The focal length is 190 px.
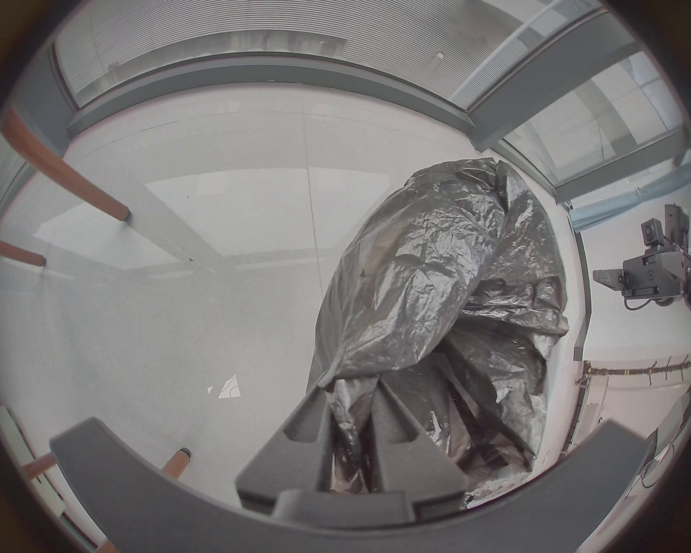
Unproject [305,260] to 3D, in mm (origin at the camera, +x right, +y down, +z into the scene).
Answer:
(-61, -24, 291)

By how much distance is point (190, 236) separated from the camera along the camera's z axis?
0.785ft

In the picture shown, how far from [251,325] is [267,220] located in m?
0.17

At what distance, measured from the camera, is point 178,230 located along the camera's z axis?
23.3cm

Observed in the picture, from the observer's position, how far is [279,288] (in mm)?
272

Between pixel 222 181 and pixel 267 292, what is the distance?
0.21m

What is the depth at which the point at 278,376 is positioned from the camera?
0.822 feet

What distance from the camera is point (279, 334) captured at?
0.858ft

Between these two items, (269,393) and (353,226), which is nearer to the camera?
(269,393)

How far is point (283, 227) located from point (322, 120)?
286mm

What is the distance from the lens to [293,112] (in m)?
0.33

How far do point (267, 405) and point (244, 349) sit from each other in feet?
0.31

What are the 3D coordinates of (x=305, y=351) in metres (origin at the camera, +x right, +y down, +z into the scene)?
(-0.058, 0.114, 0.269)

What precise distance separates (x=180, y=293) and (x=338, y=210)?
0.965 feet

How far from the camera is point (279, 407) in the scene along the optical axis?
0.24 meters

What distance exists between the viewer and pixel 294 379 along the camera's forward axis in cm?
25.7

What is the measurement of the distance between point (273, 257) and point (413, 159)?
1.353ft

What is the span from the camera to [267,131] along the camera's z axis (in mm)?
303

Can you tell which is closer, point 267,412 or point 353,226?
point 267,412

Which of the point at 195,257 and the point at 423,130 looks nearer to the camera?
the point at 195,257

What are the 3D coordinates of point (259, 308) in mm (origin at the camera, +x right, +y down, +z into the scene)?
(-125, 48, 258)

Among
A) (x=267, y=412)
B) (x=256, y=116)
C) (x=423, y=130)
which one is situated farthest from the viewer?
(x=423, y=130)

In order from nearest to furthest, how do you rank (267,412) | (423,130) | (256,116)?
(267,412), (256,116), (423,130)
